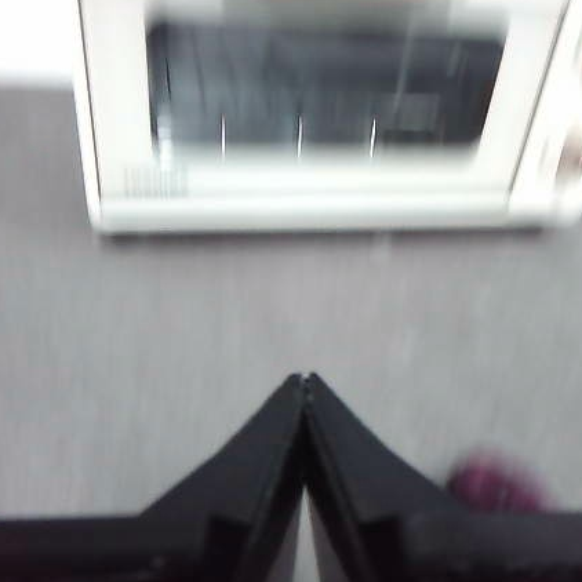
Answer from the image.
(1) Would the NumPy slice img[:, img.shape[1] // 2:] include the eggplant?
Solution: yes
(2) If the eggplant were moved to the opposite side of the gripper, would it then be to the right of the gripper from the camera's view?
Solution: no
